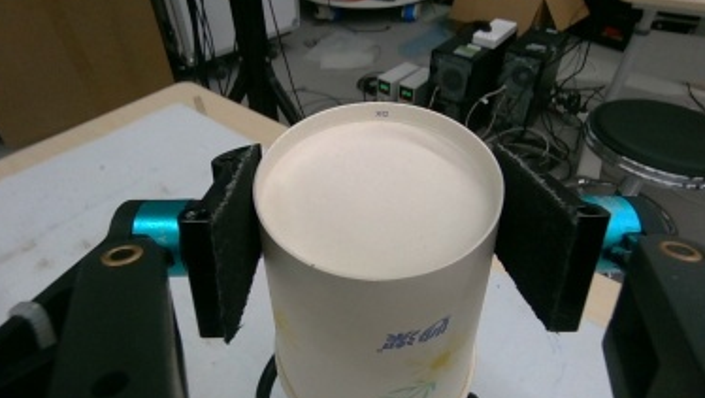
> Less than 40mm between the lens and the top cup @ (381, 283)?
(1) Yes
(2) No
2
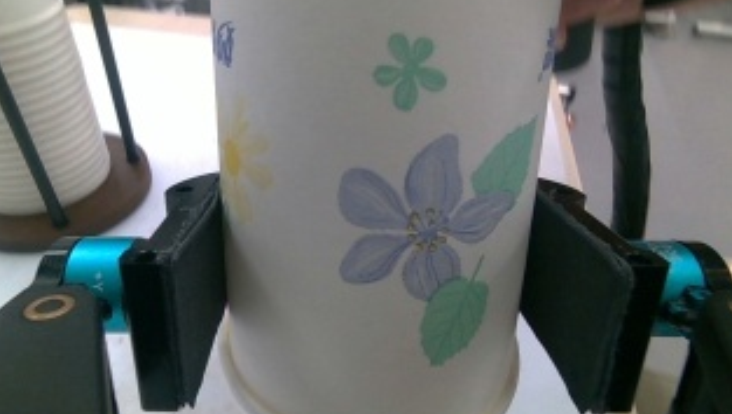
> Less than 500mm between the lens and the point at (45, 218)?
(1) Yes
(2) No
1
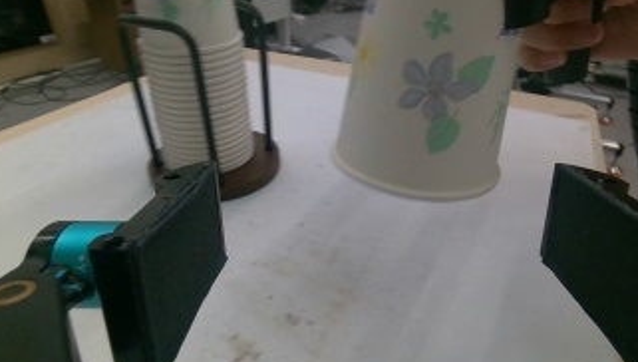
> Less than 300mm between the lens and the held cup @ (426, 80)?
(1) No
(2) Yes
2
